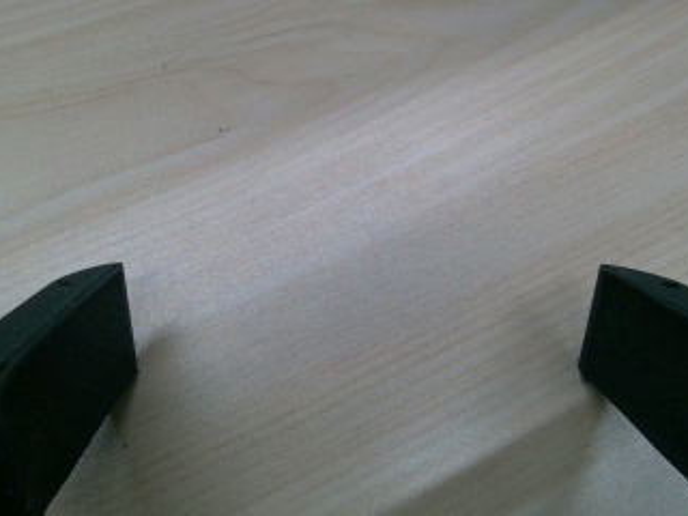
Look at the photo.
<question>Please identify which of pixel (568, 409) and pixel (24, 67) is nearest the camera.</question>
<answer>Pixel (568, 409).</answer>
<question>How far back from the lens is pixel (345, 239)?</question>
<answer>11.3 cm.</answer>
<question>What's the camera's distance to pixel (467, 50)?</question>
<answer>14.3 cm.</answer>
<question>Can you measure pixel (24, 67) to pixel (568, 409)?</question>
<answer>17.1 cm.</answer>
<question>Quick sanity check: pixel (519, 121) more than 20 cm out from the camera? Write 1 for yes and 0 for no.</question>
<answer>0</answer>
